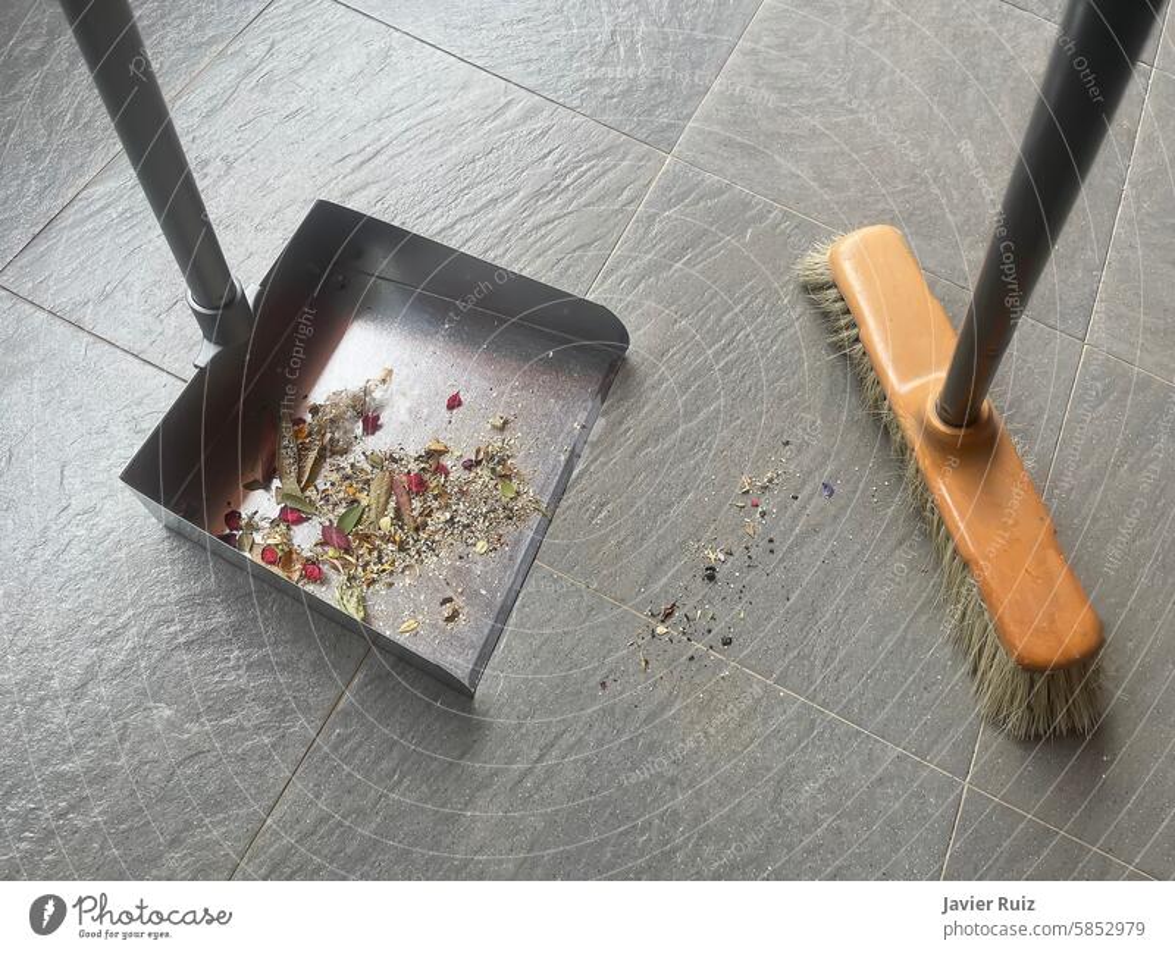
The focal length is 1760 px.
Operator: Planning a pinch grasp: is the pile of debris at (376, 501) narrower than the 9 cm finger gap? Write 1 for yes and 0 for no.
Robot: 0
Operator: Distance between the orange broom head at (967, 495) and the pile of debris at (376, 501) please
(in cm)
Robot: About 33.7 cm.
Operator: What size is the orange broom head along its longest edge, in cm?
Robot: About 30.9 cm.
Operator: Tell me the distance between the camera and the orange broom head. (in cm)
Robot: About 100.6 cm.
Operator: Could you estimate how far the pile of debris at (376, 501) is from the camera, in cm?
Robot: About 101.1 cm.
